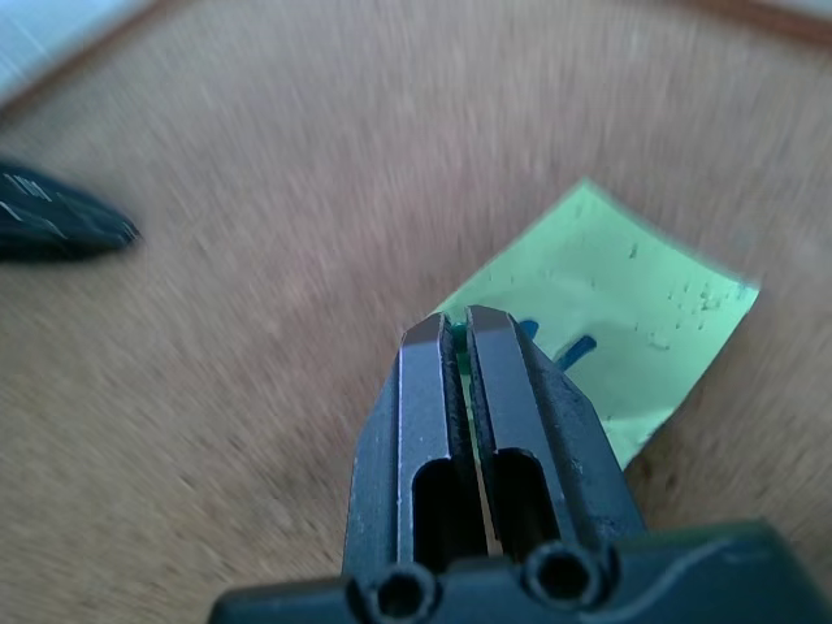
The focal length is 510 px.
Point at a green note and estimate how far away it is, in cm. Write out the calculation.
Position in the image: (590, 272)
Edge pixels: (523, 234), (696, 382)
Size in the image = sqrt((696 - 523)^2 + (382 - 234)^2) = 228 px
Physical size ≈ 5.8 cm
Distance = focal length * physical size / size in the image = 510 * 5.8 / 228 = 13.0 cm
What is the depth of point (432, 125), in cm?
17.8
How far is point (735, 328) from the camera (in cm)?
12.4
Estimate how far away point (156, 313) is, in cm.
15.9
